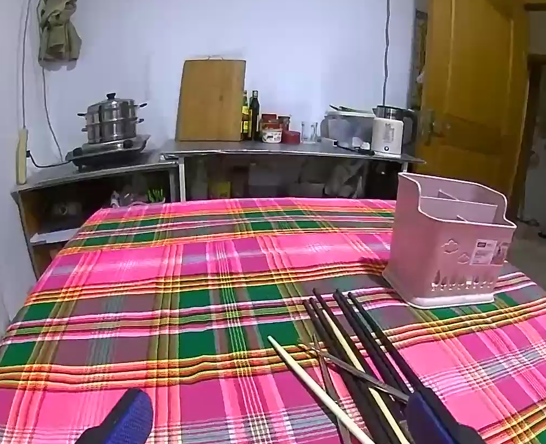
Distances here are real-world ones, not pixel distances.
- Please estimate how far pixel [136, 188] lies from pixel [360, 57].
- 1.39m
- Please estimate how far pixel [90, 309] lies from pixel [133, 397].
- 0.29m
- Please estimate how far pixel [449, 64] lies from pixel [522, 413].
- 1.76m
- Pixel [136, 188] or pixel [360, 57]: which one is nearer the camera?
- pixel [136, 188]
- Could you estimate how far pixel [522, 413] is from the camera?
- 0.20m
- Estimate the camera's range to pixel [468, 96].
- 1.54m
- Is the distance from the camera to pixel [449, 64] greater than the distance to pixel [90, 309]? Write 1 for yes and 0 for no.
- 1
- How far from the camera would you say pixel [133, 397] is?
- 0.09m
